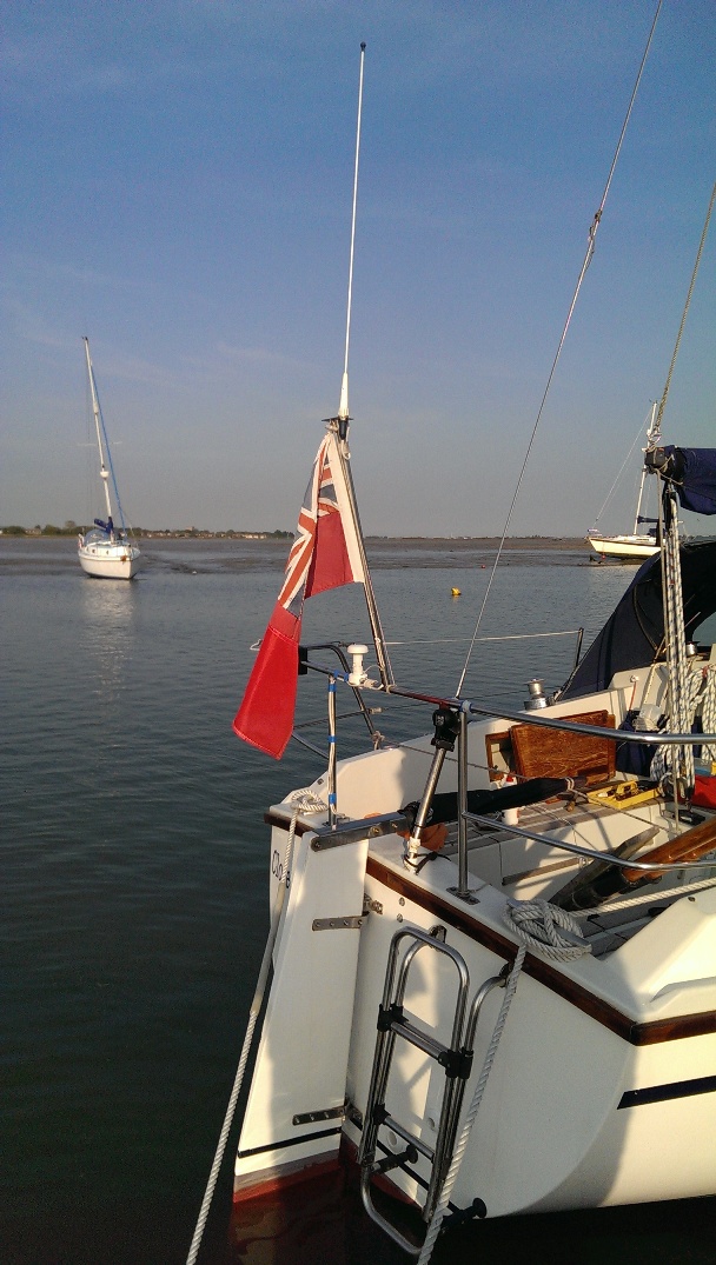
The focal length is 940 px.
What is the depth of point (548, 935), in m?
2.350
